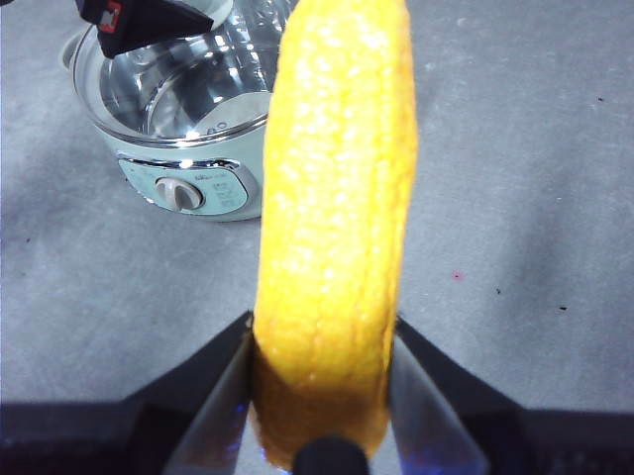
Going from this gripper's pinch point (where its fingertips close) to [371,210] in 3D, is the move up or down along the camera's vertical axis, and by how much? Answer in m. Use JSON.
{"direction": "up", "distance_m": 0.032}

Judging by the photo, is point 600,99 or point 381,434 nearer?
point 381,434

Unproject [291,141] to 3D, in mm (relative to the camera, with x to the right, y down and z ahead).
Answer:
(-7, -21, 98)

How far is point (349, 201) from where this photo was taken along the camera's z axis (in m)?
0.10

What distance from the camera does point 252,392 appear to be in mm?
113

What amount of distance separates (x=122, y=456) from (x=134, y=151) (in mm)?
352

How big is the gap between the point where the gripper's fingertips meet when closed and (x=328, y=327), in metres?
0.04

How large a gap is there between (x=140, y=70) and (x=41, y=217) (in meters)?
0.20

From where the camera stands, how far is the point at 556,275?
396mm

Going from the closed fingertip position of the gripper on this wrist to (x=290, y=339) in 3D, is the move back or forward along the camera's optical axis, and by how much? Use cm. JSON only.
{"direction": "back", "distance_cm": 3.3}

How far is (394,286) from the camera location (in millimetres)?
103

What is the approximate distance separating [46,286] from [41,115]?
0.25m

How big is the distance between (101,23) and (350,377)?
35.4 centimetres

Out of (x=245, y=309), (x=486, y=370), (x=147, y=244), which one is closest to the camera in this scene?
(x=486, y=370)

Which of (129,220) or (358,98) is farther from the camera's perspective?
(129,220)

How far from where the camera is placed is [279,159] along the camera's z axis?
99mm

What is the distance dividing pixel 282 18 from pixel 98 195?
0.28 m

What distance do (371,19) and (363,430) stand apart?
9.4 cm

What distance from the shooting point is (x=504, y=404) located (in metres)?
0.08

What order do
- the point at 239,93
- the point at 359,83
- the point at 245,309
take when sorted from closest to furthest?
the point at 359,83, the point at 245,309, the point at 239,93

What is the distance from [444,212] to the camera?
43.9 centimetres

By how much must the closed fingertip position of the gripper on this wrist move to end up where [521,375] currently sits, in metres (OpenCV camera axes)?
(0.159, 0.087, 0.229)

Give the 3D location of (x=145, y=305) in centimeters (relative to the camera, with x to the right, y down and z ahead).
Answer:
(-17.4, 6.7, 43.4)

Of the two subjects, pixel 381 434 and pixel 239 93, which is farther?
pixel 239 93

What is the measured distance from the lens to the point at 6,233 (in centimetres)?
49.3

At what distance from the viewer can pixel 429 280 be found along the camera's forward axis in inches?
16.12

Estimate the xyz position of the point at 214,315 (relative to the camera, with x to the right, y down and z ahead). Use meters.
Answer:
(-0.104, 0.075, 0.421)
